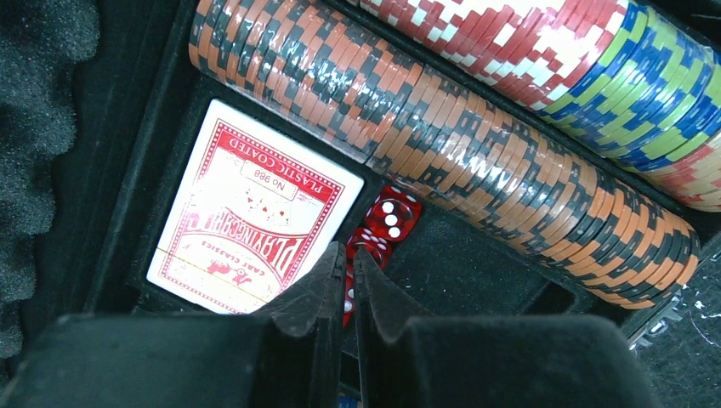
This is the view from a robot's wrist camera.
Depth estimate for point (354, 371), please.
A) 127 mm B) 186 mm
B)
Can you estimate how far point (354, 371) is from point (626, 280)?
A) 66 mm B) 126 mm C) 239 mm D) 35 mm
B)
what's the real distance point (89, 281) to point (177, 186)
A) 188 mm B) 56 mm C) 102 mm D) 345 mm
B)
